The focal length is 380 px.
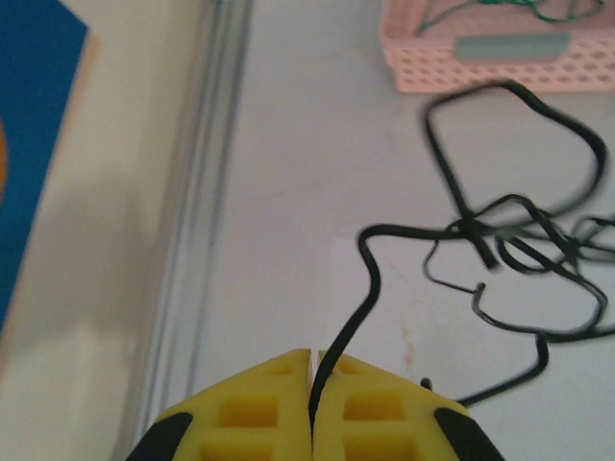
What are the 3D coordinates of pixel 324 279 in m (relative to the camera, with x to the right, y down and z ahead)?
(0.016, 0.047, 0.364)

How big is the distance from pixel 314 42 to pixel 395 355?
0.363 m

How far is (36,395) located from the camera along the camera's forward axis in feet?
1.062

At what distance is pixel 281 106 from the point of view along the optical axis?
1.442 ft

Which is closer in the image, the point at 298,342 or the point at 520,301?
the point at 520,301

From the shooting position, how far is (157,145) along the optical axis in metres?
0.473

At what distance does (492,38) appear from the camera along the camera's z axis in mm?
291

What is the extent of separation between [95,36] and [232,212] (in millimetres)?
229

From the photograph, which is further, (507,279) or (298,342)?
(298,342)

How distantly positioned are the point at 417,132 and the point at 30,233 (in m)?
0.367

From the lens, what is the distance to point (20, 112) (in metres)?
0.313

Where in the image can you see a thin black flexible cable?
(375, 279)

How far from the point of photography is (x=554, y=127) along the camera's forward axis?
0.339 meters

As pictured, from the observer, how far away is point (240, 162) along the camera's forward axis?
0.434m

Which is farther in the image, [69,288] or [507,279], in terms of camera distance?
[69,288]

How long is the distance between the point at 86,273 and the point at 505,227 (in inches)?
15.67

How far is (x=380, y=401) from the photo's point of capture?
72mm

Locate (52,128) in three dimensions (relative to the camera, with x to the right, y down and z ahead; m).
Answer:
(-0.233, -0.093, 0.340)
